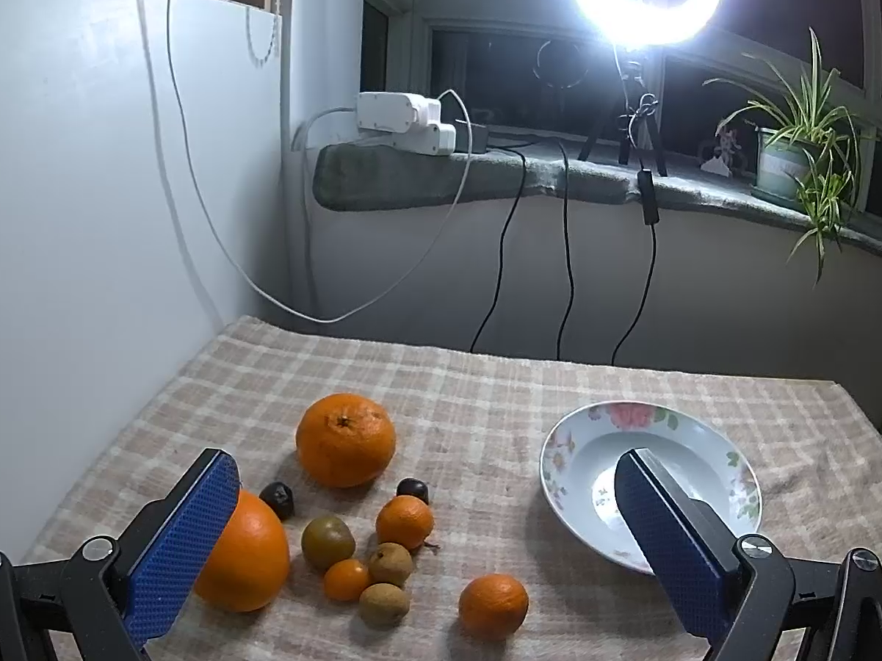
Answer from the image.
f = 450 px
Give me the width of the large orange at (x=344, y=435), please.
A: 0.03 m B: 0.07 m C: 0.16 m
B
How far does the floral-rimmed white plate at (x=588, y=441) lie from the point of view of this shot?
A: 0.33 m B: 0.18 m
A
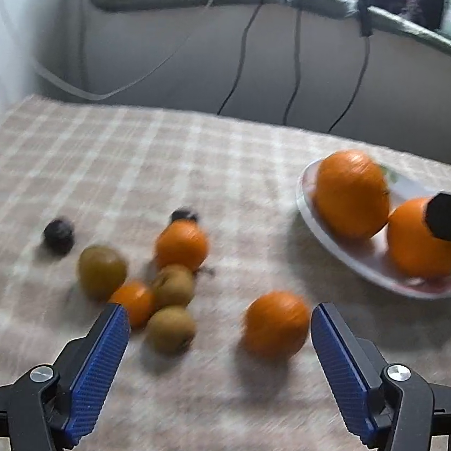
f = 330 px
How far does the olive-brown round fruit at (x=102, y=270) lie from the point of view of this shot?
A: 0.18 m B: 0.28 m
A
